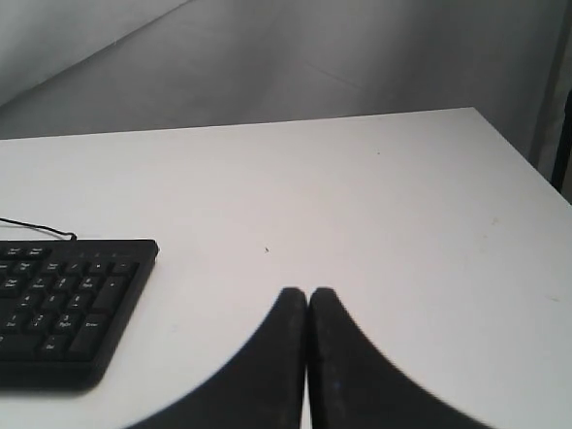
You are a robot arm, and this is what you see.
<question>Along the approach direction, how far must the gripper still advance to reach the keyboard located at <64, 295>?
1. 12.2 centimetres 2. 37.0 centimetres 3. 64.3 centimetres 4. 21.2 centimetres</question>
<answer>4.</answer>
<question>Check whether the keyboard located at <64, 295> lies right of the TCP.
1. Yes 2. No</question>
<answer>2.</answer>
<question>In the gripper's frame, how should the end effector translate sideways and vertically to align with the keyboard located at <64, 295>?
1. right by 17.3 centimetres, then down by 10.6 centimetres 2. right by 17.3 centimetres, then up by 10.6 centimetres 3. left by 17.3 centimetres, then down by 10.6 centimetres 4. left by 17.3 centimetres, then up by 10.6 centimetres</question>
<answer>3.</answer>
